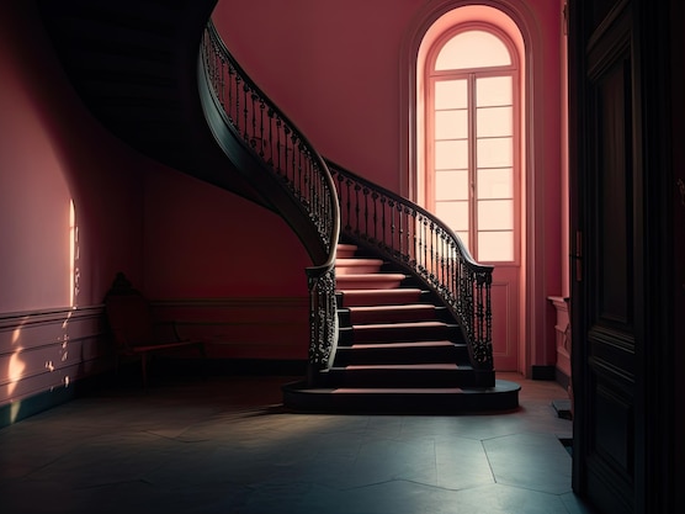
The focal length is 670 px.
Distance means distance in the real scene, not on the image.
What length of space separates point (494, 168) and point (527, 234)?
1.00m

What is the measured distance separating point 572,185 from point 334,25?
545 cm

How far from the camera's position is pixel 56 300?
592 cm

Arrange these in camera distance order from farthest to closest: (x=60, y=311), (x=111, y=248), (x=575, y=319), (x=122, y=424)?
(x=111, y=248), (x=60, y=311), (x=122, y=424), (x=575, y=319)

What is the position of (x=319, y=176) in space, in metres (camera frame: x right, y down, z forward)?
(-0.24, -0.83, 6.94)

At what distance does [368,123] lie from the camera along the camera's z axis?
7911 millimetres

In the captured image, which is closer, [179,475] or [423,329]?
[179,475]

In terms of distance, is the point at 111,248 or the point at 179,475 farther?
the point at 111,248

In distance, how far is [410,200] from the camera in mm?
7801

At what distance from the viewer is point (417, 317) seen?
6.61 m

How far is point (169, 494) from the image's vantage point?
10.8 feet

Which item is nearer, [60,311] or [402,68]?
[60,311]

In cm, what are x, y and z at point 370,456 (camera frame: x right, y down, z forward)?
(17, 120, 401)

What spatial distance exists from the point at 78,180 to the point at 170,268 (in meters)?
1.83

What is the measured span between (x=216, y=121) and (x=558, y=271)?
3922 mm

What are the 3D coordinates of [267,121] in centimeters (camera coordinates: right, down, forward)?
(-88, -160, 790)

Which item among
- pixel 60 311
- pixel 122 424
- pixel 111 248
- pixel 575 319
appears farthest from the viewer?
pixel 111 248

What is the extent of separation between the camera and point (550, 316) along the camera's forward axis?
7.22 m

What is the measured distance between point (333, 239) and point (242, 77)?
190cm

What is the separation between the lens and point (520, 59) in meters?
7.80

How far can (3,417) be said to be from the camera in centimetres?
498

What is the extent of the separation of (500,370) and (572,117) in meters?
4.95

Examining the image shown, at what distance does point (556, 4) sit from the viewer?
7.42 m
